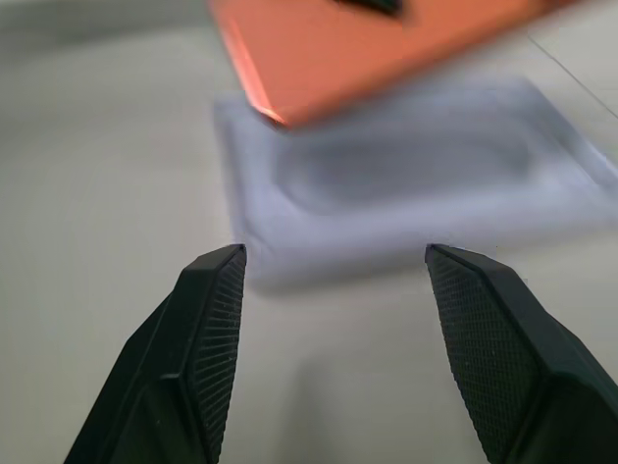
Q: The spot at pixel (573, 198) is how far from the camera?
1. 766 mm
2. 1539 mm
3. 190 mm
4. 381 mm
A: 3
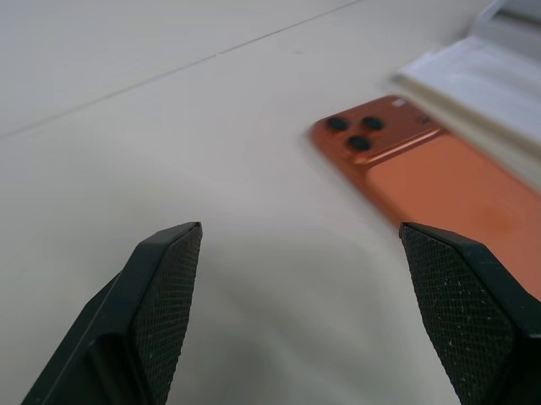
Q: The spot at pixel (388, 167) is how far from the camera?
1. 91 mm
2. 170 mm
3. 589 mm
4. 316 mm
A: 2
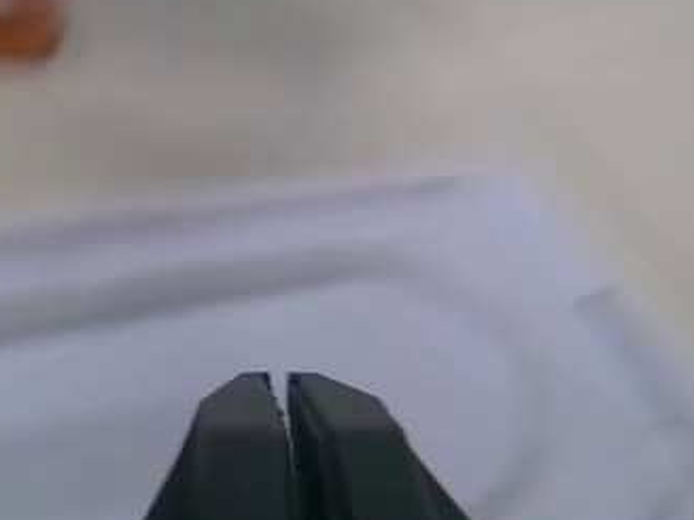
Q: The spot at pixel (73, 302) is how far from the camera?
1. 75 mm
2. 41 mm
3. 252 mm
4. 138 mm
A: 4
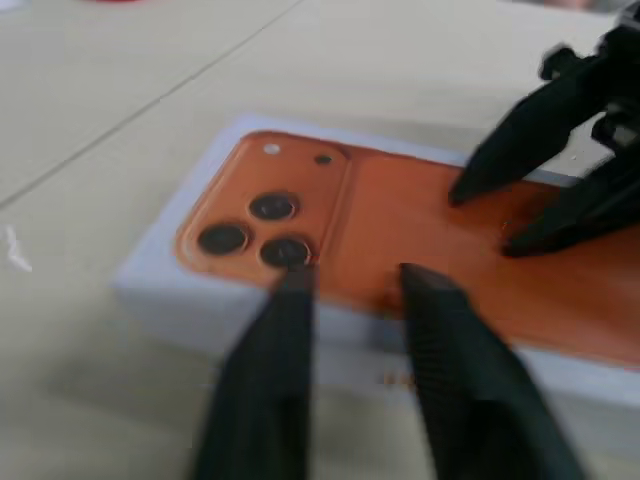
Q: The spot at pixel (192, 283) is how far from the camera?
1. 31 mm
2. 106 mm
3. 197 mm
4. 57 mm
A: 2
